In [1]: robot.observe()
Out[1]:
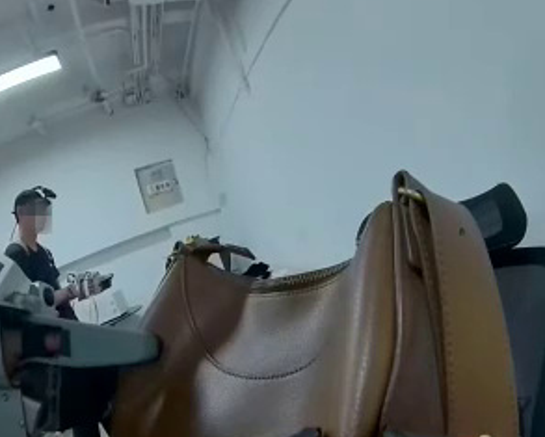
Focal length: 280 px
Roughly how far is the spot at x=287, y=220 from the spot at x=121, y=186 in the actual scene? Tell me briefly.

That's roughly 235 cm.

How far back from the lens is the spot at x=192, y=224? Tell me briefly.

It's roughly 354 cm from the lens.

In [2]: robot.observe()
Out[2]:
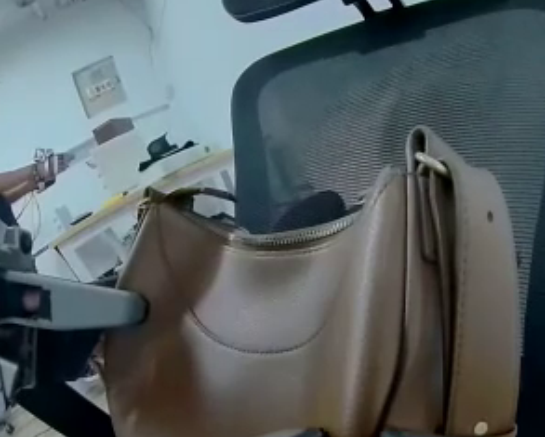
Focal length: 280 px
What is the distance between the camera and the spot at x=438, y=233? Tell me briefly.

Maybe 10 cm.

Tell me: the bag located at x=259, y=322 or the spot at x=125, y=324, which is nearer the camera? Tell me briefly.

The bag located at x=259, y=322 is nearer the lens.

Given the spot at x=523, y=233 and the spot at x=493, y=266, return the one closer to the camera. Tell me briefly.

The spot at x=493, y=266 is nearer the lens.

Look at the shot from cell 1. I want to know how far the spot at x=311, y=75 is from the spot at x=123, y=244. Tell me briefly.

About 287 cm apart.

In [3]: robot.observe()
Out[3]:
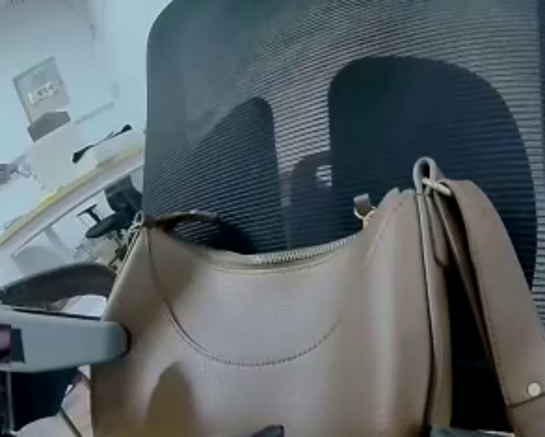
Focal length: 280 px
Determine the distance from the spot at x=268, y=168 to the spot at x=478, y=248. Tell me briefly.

Somewhere around 18 cm.

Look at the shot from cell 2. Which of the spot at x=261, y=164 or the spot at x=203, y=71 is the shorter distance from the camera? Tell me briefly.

I'd say the spot at x=261, y=164.

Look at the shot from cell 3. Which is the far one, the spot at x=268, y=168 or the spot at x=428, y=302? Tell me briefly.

the spot at x=268, y=168

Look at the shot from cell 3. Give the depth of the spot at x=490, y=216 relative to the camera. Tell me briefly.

It's roughly 10 cm from the lens.

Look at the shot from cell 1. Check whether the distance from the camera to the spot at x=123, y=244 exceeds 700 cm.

no

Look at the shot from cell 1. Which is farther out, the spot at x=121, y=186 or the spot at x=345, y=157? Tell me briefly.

That's the spot at x=121, y=186.

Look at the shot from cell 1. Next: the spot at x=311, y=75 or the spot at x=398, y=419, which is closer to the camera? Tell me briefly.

The spot at x=398, y=419 is the nearer one.

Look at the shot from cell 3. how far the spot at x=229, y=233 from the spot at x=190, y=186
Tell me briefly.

Estimated: 8 cm.

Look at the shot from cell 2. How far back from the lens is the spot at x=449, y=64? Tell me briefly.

The spot at x=449, y=64 sits about 28 cm away.

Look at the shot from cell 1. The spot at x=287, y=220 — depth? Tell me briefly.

Looks like 191 cm.

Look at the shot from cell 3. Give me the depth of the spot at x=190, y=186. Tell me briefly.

I'd say 31 cm.

